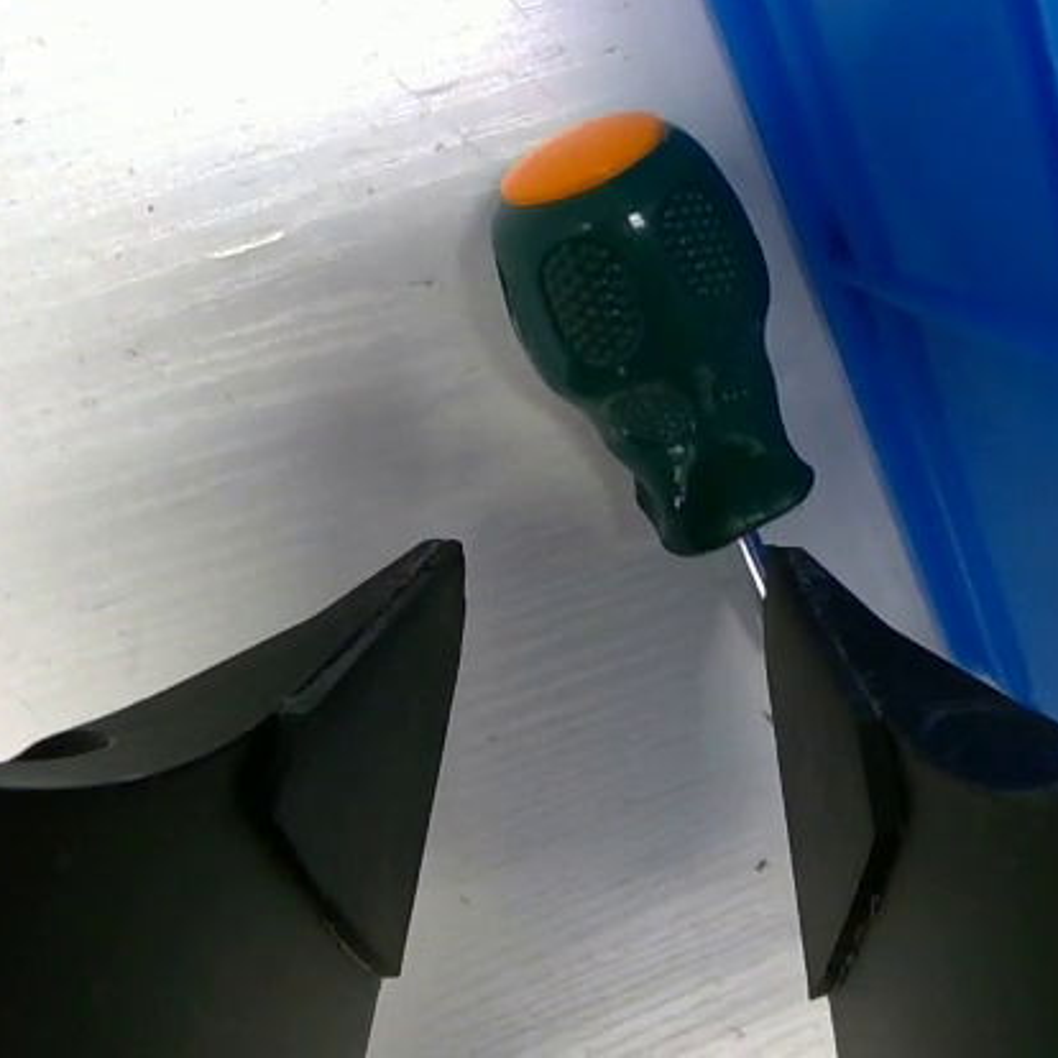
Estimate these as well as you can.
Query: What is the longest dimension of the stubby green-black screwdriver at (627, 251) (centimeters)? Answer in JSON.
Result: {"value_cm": 5.7}
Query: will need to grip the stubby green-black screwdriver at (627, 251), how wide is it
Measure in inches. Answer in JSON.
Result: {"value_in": 1.1}
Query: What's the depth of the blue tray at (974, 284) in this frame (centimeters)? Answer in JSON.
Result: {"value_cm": 11.1}
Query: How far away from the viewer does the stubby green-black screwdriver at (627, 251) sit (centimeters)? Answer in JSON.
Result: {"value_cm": 12.3}
